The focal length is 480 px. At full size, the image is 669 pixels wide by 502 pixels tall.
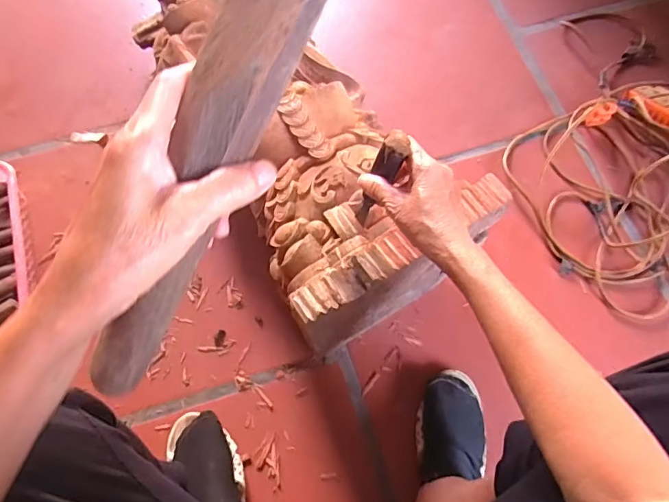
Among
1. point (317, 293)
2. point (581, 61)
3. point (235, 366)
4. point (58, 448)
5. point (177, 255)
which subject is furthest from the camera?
point (581, 61)

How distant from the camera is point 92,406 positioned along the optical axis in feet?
1.232

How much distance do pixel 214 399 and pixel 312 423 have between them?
0.147 metres

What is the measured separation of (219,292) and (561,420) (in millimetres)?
560

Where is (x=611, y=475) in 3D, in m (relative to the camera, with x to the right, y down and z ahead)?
(0.166, 0.135, 0.287)

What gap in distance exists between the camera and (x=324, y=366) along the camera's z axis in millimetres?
715

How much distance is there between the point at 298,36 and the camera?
0.811 feet

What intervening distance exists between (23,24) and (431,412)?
1.062 m

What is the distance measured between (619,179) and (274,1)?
77.9cm

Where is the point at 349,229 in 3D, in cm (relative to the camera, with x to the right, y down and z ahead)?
(1.7, -2.6, 56.6)

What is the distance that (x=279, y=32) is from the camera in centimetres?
24.1

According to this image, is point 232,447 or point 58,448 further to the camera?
point 232,447

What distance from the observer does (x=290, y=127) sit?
24.84 inches

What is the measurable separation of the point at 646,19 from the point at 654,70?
13.2 cm

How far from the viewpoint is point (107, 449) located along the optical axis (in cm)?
35.8

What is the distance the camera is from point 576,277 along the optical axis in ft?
2.472

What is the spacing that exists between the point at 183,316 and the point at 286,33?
58.2 cm

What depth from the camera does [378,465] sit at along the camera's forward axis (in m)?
0.654

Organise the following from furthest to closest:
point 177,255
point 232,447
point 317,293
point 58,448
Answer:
1. point 232,447
2. point 317,293
3. point 58,448
4. point 177,255

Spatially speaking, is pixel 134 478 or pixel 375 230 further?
pixel 375 230

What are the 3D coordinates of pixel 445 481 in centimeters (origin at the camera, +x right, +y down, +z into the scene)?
(13.3, 27.4, 56.8)

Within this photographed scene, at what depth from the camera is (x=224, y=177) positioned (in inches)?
9.91
